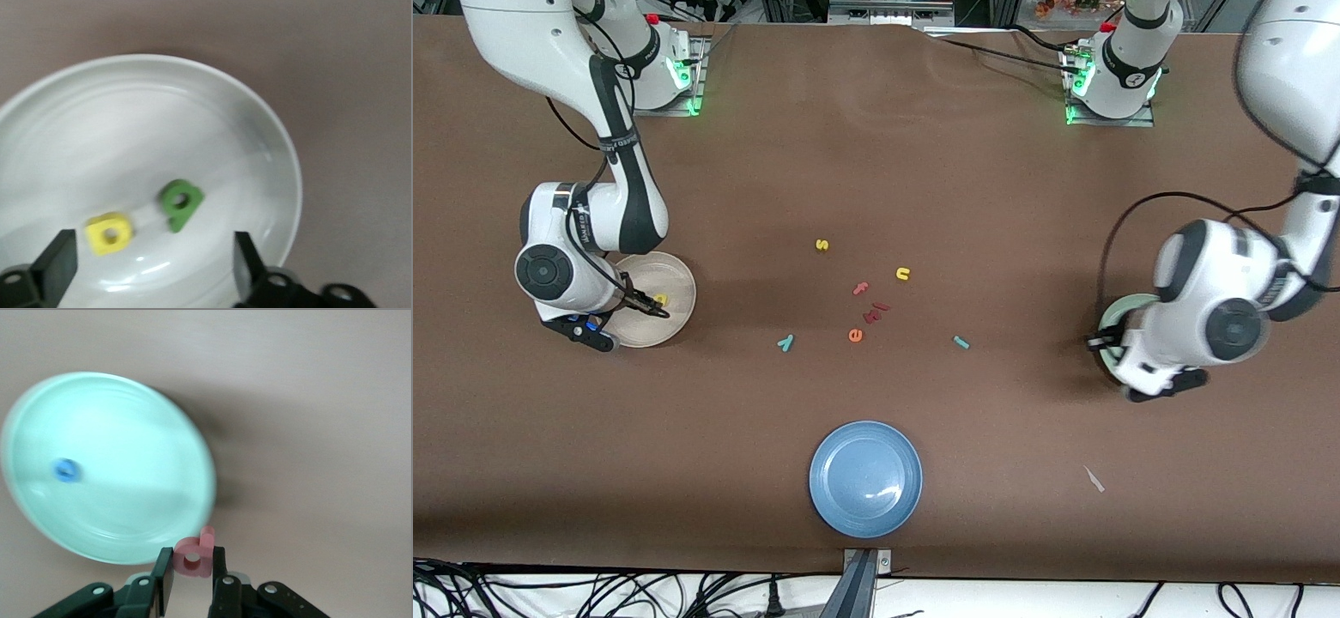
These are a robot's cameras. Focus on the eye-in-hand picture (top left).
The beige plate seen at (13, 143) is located 3.6 in from the end effector's fingertips.
